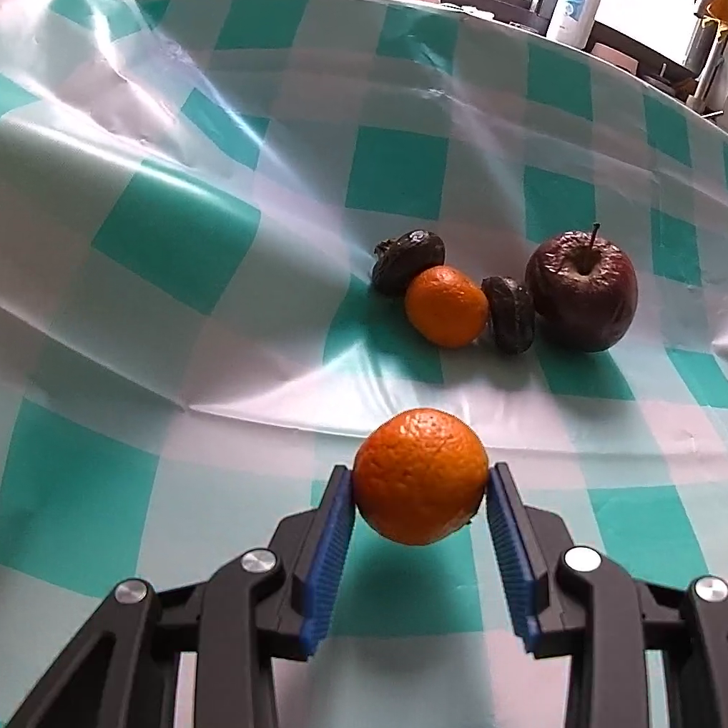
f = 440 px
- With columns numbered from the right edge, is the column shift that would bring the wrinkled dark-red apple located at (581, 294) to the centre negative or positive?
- Positive.
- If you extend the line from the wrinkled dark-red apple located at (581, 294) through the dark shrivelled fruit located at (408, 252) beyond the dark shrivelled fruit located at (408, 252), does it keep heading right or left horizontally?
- Left.
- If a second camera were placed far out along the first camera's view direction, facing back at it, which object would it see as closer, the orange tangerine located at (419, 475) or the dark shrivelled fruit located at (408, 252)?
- The dark shrivelled fruit.
